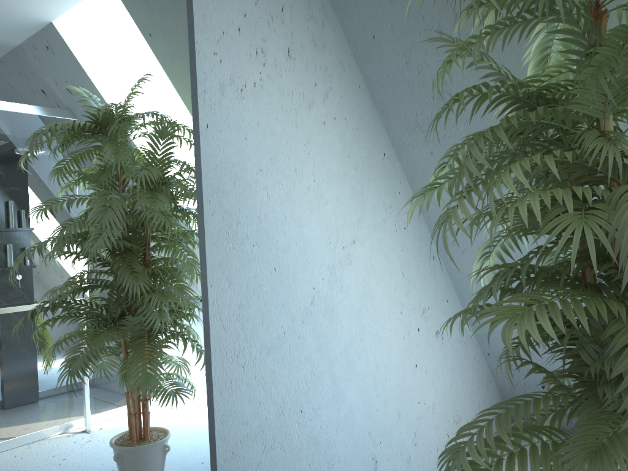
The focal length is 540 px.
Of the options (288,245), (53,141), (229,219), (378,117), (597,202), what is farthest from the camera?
(378,117)

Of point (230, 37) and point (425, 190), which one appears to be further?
point (230, 37)

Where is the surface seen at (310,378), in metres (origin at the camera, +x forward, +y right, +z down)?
(1.98, -0.01, 0.52)

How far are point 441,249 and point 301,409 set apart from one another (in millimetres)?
1166

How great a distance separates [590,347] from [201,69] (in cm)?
130

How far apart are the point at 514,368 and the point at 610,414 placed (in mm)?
2070

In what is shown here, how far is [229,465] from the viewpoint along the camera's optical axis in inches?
66.2

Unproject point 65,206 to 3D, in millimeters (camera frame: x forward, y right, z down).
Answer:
(1352, -617, -72)

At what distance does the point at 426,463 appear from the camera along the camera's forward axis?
2558 millimetres

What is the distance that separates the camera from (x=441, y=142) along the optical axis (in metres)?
2.31

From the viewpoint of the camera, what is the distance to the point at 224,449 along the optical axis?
1.67 metres

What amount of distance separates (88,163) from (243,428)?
0.94 metres

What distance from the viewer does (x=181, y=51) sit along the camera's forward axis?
5.35 ft

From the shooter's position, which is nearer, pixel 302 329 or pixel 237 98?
pixel 237 98

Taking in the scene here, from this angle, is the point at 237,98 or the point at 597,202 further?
the point at 237,98

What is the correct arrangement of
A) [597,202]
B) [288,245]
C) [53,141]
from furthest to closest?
[288,245] > [53,141] > [597,202]

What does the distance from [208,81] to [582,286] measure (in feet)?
3.92

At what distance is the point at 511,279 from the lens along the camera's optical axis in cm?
143

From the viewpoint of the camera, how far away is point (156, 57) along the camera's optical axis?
1.57 meters

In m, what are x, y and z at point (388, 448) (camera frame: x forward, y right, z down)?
(2.33, 0.32, 0.91)

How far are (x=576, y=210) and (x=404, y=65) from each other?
118 centimetres

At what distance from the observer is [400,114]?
2.32 meters

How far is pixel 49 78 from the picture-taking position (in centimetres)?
133
